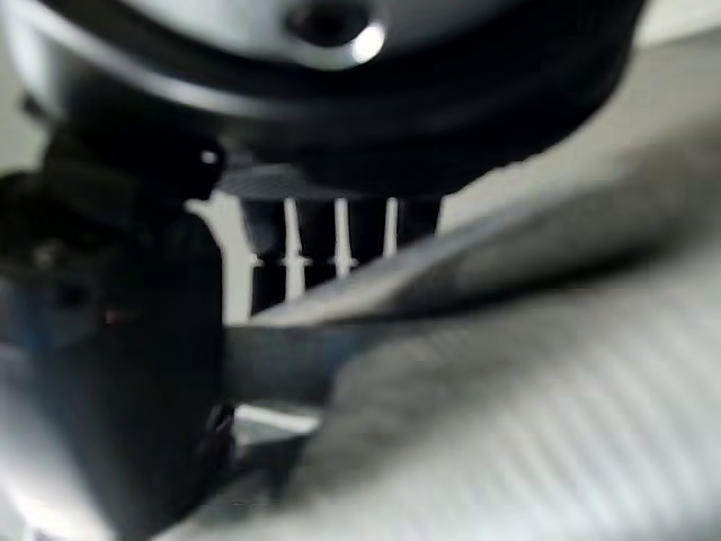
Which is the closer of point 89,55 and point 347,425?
point 89,55

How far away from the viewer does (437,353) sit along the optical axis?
0.206 ft

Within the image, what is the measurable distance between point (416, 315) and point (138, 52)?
6.4 centimetres

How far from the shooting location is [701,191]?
0.063 metres

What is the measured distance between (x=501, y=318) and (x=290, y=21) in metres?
0.056

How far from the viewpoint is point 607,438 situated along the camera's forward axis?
0.137ft

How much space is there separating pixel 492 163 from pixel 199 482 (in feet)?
0.295

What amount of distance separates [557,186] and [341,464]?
73 mm

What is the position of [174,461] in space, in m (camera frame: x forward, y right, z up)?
(0.068, -0.037, -0.036)

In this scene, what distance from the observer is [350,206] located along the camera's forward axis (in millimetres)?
111

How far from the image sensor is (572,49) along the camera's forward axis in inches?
1.88

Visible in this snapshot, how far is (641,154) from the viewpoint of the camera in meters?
0.073

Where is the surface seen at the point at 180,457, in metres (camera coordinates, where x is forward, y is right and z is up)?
(0.069, -0.036, -0.036)

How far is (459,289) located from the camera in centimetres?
7.0

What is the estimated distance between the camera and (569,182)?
0.075 m

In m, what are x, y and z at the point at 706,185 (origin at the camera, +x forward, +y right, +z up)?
(0.063, 0.065, 0.018)

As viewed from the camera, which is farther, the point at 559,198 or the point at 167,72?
the point at 559,198

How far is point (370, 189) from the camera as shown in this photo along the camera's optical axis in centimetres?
7.3

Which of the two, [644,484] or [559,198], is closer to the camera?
[644,484]

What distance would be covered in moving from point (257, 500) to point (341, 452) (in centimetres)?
2.3

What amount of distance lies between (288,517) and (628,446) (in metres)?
0.056
